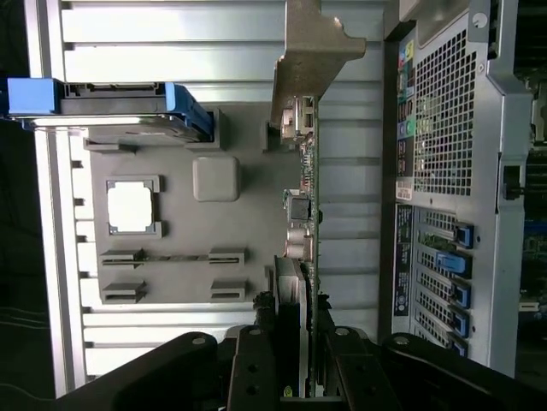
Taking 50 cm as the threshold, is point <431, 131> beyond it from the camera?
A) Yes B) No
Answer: B
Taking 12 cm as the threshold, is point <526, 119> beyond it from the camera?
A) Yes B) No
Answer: A
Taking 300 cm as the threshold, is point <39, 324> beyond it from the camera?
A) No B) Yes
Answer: A
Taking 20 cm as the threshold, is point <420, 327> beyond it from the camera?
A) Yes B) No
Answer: A
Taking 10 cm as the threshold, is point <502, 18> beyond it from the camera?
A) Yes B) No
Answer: A
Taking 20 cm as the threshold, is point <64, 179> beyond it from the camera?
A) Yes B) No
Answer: A
